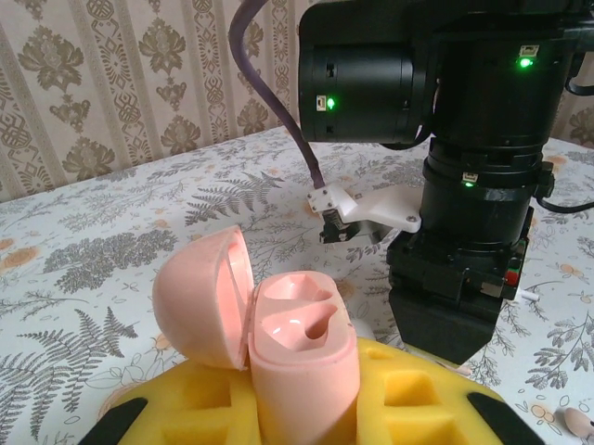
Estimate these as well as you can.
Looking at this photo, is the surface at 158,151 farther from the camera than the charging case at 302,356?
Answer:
Yes.
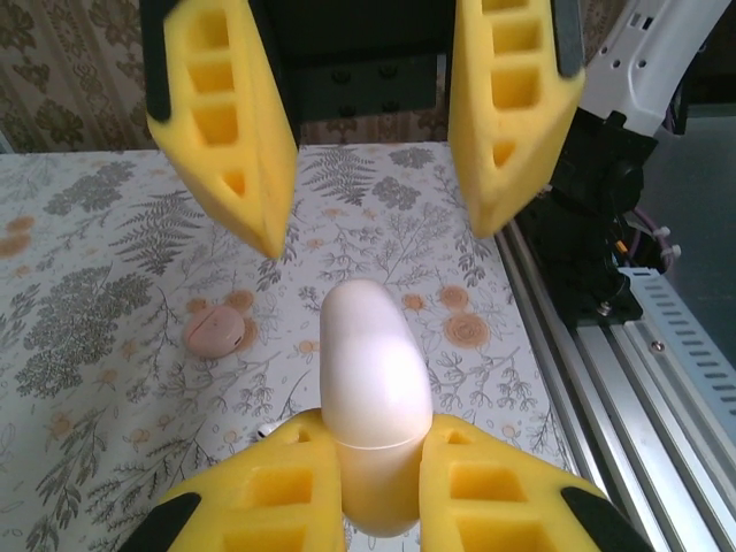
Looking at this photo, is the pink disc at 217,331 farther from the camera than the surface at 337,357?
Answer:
Yes.
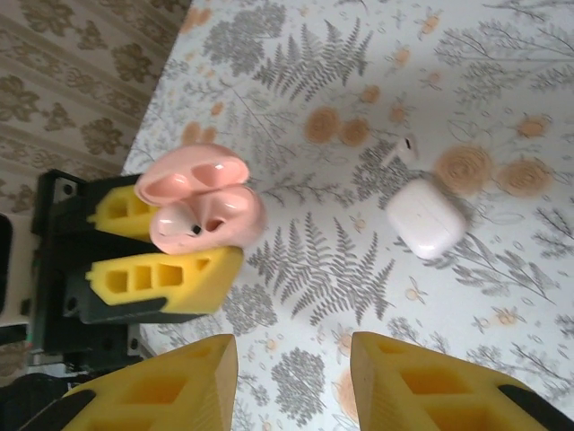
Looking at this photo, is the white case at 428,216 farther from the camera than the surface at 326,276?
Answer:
No.
